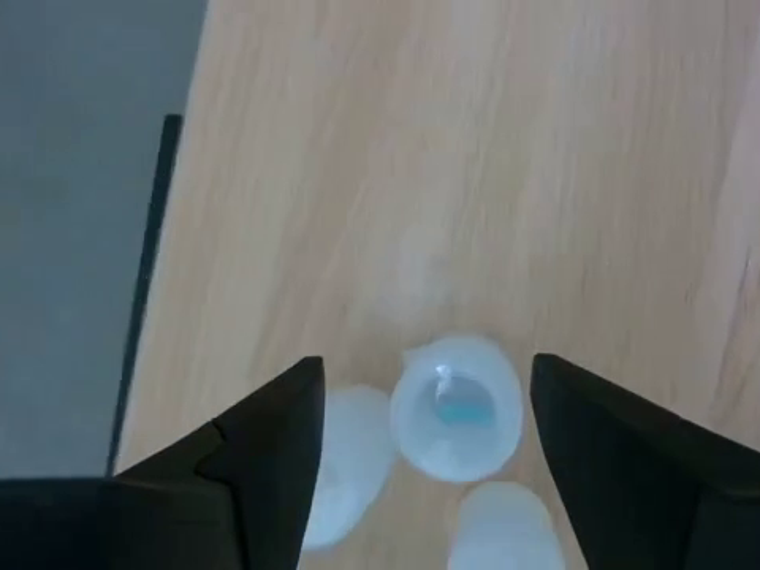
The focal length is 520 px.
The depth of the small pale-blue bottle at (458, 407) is 12.2 cm.
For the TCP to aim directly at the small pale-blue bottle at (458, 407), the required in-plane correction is 0.9 cm right and 1.3 cm down.
